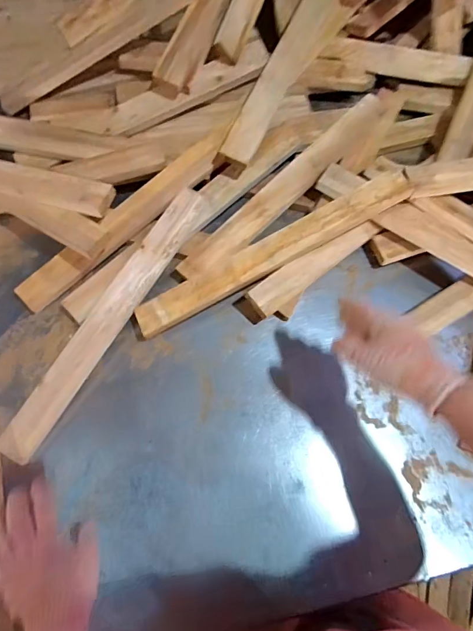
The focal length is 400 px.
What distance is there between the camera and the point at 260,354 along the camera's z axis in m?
0.652

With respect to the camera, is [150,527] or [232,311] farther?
[232,311]

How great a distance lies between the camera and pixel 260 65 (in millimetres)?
818

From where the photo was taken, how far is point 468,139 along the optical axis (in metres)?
0.770

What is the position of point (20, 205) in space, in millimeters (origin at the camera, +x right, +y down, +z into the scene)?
(-338, -169, 644)

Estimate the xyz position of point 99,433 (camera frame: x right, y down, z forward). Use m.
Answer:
(-0.210, 0.184, 0.598)

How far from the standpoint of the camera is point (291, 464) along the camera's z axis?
0.583m

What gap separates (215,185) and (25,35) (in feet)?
2.515

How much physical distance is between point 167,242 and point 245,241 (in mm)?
128

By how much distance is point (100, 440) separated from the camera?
1.953 ft

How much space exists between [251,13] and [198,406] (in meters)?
0.724

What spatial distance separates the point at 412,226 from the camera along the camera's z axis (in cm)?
69.0

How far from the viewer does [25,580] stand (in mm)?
412

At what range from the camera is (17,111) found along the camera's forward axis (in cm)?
80.1

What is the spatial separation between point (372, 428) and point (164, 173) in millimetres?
541

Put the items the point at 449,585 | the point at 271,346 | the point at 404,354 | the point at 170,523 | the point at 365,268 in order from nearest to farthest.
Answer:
1. the point at 404,354
2. the point at 170,523
3. the point at 271,346
4. the point at 365,268
5. the point at 449,585

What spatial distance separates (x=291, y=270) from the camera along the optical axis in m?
0.652

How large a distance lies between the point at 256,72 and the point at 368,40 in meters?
0.251

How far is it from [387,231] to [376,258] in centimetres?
4.9

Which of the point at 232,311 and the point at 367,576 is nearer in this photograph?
the point at 367,576

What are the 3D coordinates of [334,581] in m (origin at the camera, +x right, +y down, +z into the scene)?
(0.137, 0.372, 0.525)

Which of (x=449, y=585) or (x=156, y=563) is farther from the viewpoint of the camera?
(x=449, y=585)

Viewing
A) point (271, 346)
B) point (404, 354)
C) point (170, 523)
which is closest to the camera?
point (404, 354)
